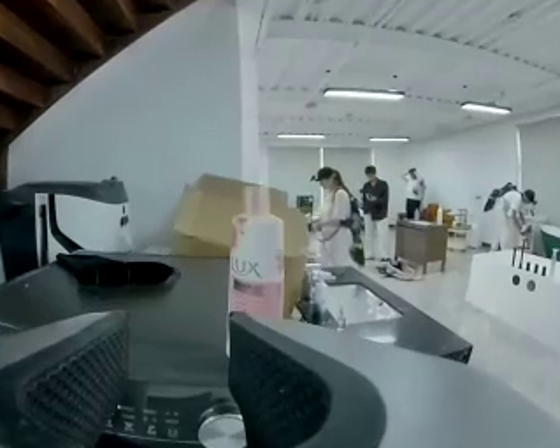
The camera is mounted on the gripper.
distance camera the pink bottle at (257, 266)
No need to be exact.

0.3 m

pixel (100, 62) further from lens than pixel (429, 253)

No

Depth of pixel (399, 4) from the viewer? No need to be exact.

1.9 m

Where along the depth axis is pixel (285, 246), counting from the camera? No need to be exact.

1.1 m

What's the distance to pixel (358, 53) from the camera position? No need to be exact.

2.8 m

